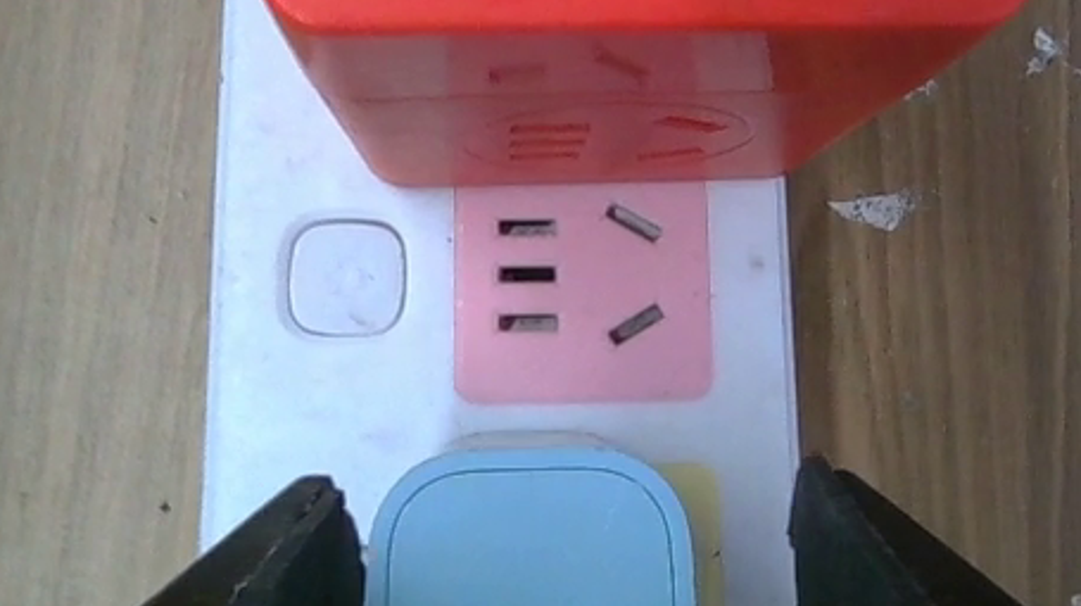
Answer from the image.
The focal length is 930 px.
Where the white button at pixel <343, 262> is the reference, is the socket at pixel <580, 279> right or left of it in the photo?
right
Quick check: is the white button at pixel <343, 262> narrow enough for fingers that open to 0.2 inches?
no
